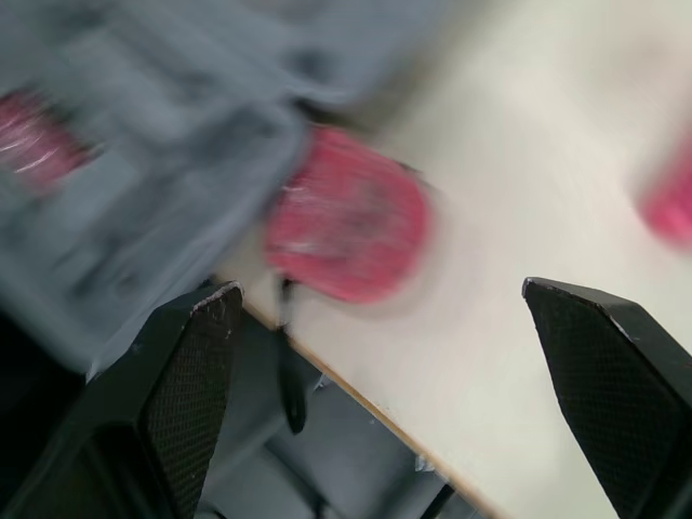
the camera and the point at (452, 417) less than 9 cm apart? no
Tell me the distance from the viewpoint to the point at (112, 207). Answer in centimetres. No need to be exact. 16
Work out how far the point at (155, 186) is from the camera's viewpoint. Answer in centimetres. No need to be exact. 16
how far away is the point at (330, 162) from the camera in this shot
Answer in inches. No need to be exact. 6
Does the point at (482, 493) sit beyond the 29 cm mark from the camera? no
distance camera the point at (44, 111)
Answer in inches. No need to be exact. 7
